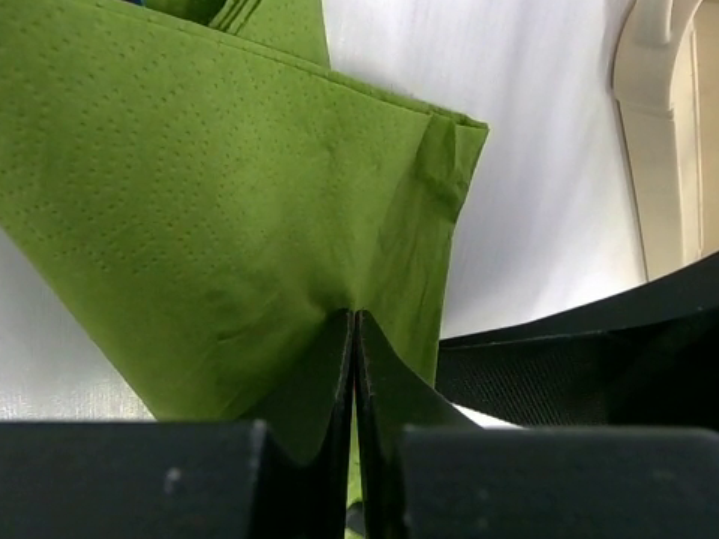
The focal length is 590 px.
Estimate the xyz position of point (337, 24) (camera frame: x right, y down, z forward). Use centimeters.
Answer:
(-0.4, -5.0, 11.8)

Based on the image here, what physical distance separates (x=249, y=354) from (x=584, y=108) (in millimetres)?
135

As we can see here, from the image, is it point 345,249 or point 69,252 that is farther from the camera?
point 345,249

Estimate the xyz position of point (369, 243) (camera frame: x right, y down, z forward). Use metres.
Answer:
(0.002, -0.006, 0.140)

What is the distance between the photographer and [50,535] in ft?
0.10

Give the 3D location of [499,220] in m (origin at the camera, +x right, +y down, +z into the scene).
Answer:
(0.044, -0.015, 0.184)

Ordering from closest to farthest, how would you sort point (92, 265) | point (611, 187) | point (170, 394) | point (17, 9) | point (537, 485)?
point (537, 485), point (17, 9), point (92, 265), point (170, 394), point (611, 187)

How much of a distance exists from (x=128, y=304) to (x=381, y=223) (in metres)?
0.06

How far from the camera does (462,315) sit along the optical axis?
0.633ft

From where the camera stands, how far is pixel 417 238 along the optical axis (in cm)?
15.3

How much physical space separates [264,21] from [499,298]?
0.13 m

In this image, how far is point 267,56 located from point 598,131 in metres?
0.14

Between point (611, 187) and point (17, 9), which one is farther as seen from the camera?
point (611, 187)

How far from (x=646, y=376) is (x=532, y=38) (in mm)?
95

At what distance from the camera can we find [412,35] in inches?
5.19

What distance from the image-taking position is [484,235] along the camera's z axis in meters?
0.18

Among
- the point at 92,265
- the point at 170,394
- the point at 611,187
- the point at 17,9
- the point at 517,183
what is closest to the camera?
the point at 17,9

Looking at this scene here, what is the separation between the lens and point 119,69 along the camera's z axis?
85 mm

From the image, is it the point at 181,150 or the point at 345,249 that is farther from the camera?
the point at 345,249

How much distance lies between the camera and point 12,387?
107mm

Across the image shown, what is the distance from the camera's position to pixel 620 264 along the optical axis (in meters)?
0.26

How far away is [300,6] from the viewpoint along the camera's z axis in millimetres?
105

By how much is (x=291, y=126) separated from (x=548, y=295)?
14.8cm
